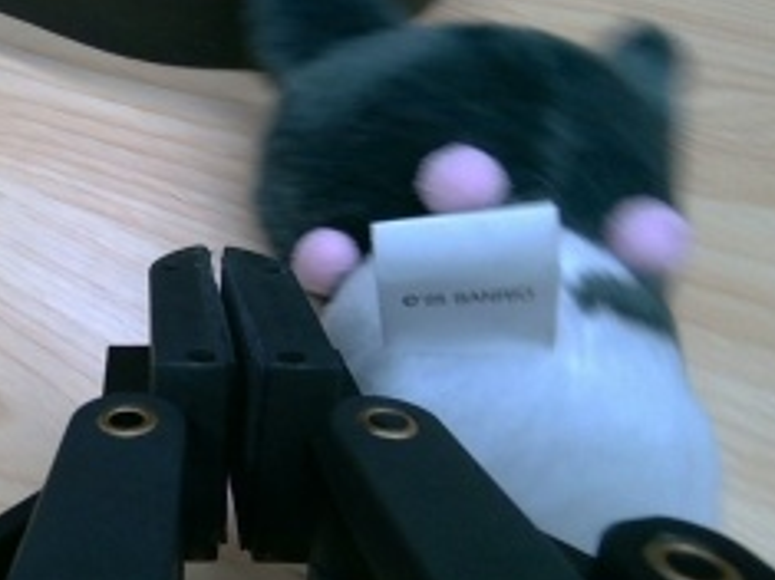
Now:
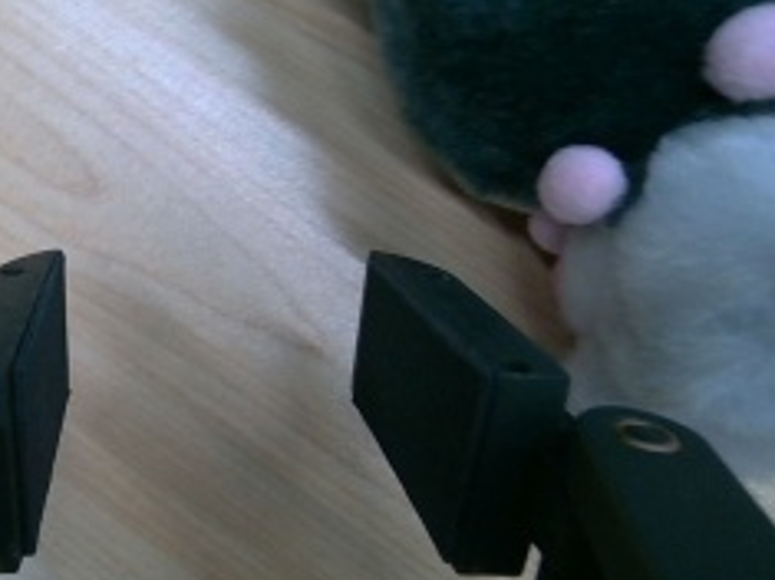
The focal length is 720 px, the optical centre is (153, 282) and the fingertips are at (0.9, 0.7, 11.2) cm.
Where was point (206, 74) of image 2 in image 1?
[103, 300]
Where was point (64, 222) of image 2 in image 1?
out of view
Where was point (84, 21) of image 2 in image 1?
out of view
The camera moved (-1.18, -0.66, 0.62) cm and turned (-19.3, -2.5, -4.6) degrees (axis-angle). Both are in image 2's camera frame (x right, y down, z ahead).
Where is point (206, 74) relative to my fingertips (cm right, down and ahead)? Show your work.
Match in image 1: (103, 300)
Lens distortion: small
With the camera's turn undone = (103, 300) rotated by (19.3, 2.5, 4.6) degrees = (142, 47)
Disparity in x = 142 - 206 = -64 px
Pixels from centre = 142 - 153 = -11 px
Depth = (focal length * move right - pixels from centre * move ahead) / disparity = (720 * (-1.18) - (-11) * 0.62) / (-64) = (-849.6 - (-6.82)) / (-64) = -842.78 / (-64) = 13.2 cm
Right of the camera = (x - centre x) * depth / focal length = (206 - 153) * 13.2 / 720 = 1.0 cm
Down from the camera = (y - centre y) * depth / focal length = (74 - 282) * 13.2 / 720 = -3.8 cm
Offset = (right, down, depth) - fingertips = (1.0, -3.8, 13.2) - (0.9, 0.7, 11.2) = (0.1, -4.5, 2.0) cm
Is that point where the fingertips would close? no
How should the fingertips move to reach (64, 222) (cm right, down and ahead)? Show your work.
Match in image 1: out of view, so can't triangulate
Depth: about 12.6 cm
Right of the camera = (x - centre x) * depth / focal length = (64 - 153) * 12.6 / 720 = -1.6 cm
Down from the camera = (y - centre y) * depth / focal length = (222 - 282) * 12.6 / 720 = -1.1 cm
Offset = (right, down, depth) - fingertips = (-1.6, -1.1, 12.6) - (0.9, 0.7, 11.2) = (-2.5, -1.8, 1.4) cm
Is that point where the fingertips would close? no
